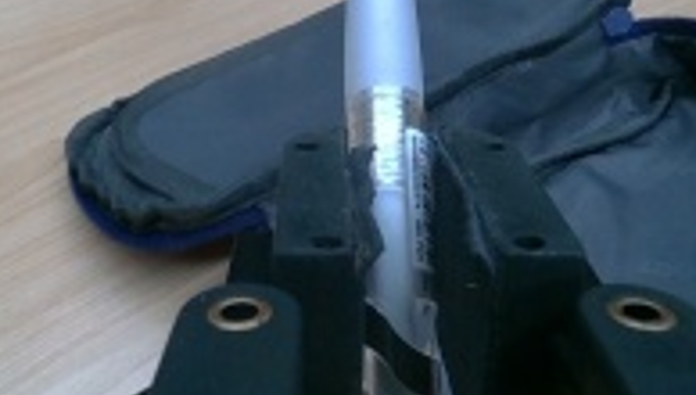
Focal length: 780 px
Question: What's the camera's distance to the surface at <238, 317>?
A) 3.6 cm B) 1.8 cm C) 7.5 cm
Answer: C

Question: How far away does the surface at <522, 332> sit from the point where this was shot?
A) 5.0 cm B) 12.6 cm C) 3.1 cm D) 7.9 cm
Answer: D

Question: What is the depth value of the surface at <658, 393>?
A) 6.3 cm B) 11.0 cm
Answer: A

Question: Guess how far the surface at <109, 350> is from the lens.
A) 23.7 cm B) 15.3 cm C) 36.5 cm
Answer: A

